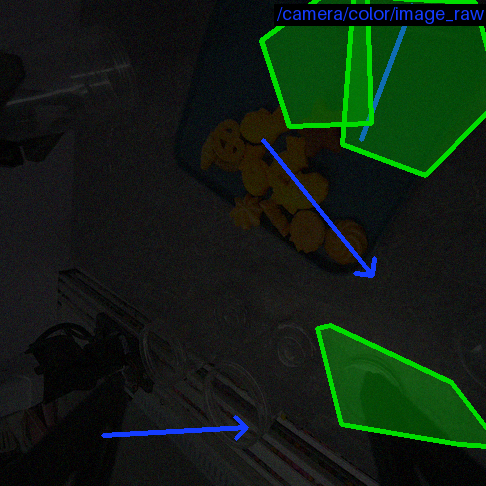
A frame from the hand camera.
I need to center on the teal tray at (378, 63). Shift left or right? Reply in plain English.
Should be right.
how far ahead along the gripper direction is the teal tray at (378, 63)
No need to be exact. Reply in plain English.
Roughly 23cm.
